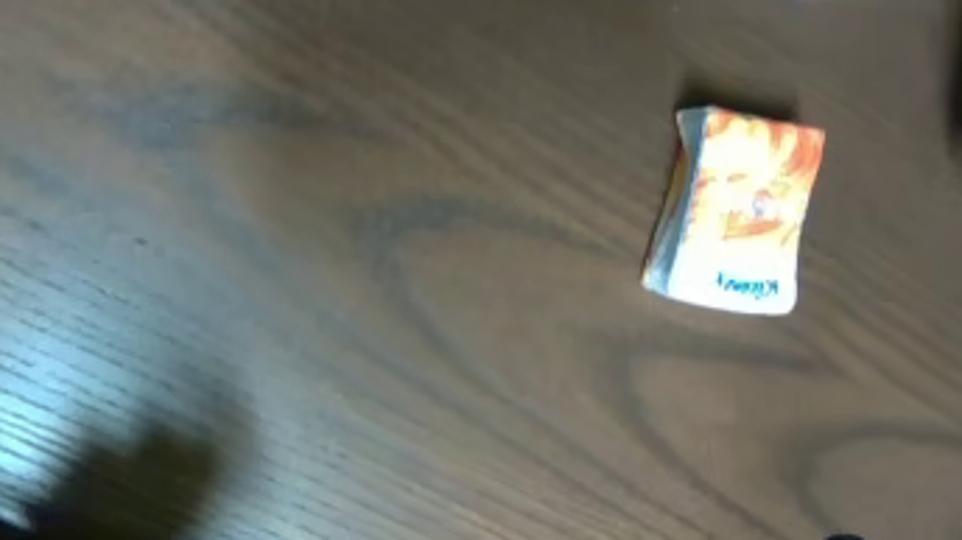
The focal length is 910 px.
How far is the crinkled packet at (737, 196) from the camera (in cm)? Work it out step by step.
Physical size ≈ 7.1 cm
Opposite edges: (715, 306), (754, 119)
Apparent size = sqrt((754 - 715)^2 + (306 - 119)^2) = 191 px
Depth = focal length * physical size / apparent size = 910 * 7.1 / 191 = 33.8 cm
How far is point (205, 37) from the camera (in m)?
0.332
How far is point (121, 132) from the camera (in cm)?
33.0
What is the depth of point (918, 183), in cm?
38.6
